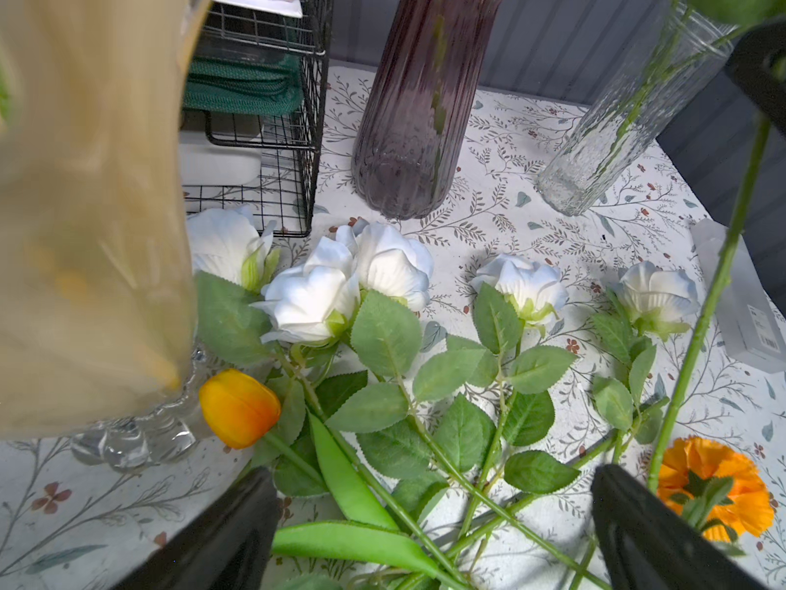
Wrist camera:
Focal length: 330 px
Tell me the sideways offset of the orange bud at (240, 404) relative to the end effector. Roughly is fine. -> left: 11 cm
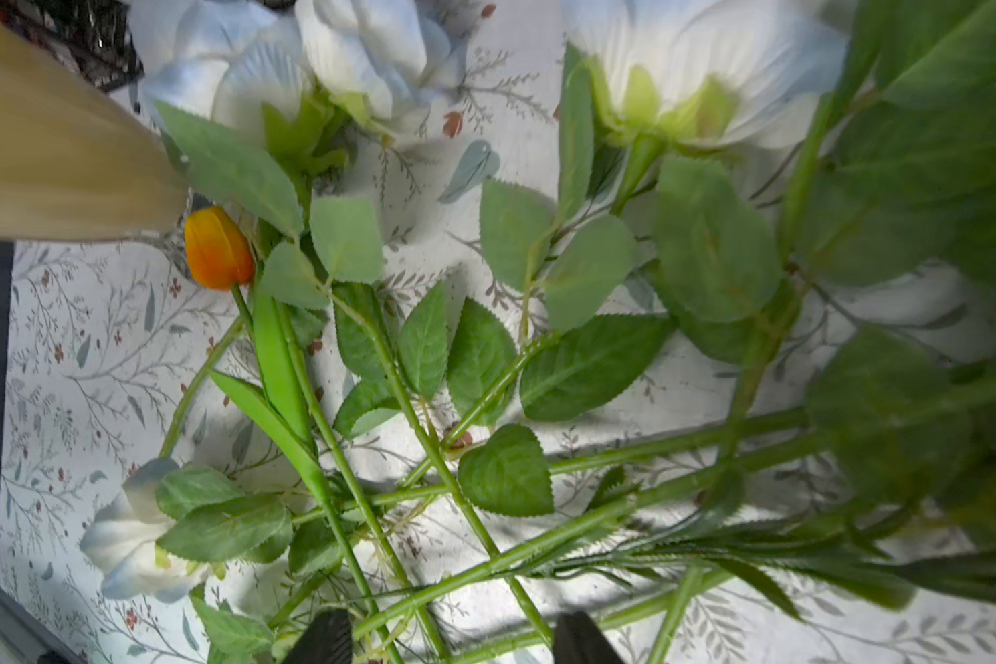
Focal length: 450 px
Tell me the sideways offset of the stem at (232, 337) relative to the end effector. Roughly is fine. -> left: 14 cm
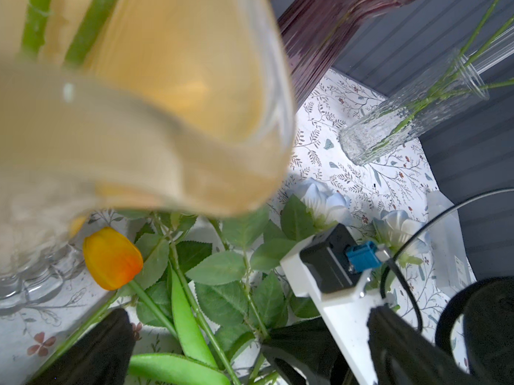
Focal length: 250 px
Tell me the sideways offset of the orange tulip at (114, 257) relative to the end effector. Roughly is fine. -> left: 10 cm
